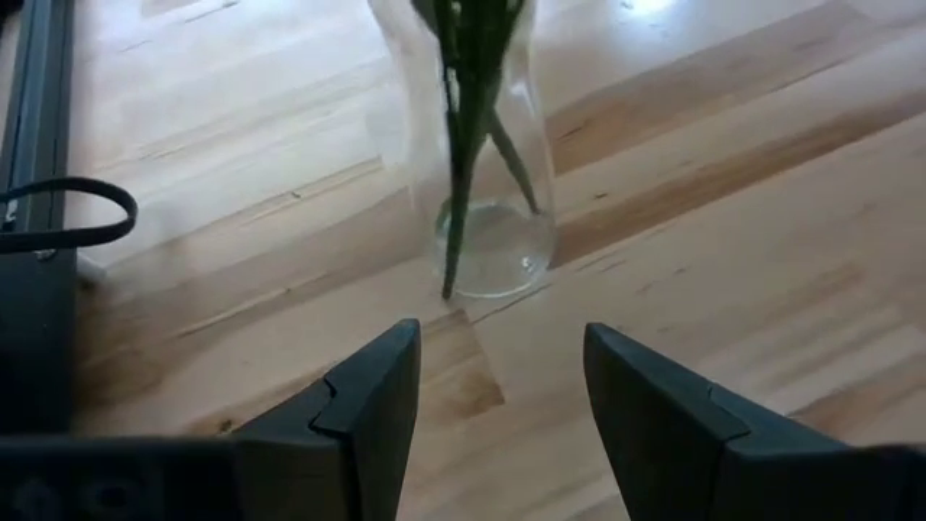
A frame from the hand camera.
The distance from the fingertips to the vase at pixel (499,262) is 10.1 cm.
